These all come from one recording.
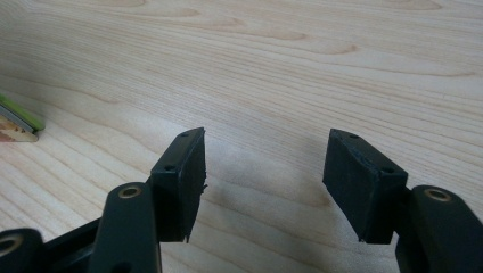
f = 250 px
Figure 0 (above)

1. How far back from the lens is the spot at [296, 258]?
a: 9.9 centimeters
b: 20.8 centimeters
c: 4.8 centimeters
a
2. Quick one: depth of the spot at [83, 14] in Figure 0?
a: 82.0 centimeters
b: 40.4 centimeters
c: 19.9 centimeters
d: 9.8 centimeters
c
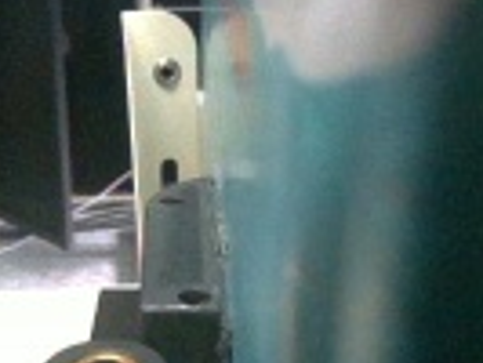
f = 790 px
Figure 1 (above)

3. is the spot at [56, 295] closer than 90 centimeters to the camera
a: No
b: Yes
b
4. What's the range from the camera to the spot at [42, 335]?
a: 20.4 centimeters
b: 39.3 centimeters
b
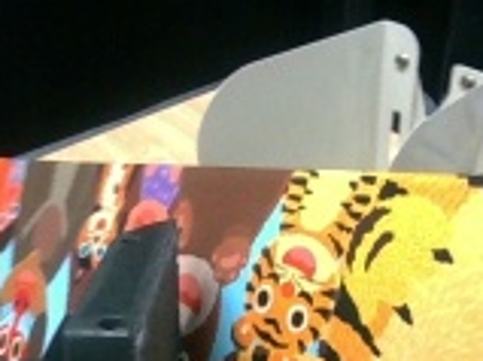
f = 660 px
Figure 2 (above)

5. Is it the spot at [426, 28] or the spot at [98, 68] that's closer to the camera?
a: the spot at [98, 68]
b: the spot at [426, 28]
a
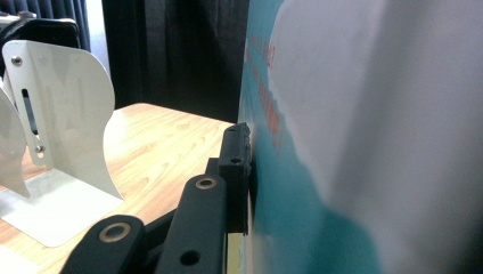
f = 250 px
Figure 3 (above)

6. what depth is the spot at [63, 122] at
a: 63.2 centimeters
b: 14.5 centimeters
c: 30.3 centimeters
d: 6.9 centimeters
c
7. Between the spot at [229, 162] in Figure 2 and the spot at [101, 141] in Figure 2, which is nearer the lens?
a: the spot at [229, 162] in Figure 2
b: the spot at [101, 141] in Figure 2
a
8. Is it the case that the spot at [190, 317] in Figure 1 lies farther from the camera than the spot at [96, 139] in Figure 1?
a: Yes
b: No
b
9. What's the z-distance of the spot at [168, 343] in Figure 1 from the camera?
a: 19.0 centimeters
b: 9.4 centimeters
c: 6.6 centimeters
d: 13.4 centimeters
b
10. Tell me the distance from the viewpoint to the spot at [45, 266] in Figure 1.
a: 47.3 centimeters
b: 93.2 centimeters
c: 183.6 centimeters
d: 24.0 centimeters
c
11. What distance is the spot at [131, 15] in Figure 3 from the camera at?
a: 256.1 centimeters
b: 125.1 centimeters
b
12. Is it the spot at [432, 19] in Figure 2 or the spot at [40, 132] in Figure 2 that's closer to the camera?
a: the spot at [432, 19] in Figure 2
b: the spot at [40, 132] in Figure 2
b
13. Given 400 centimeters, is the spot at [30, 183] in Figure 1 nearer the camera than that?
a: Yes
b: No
a
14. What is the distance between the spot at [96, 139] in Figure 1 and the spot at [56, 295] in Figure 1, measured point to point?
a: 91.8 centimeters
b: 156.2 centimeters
b
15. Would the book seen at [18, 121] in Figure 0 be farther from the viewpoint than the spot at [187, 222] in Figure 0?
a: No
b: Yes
b
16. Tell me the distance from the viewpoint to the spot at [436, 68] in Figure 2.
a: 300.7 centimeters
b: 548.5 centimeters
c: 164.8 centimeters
c
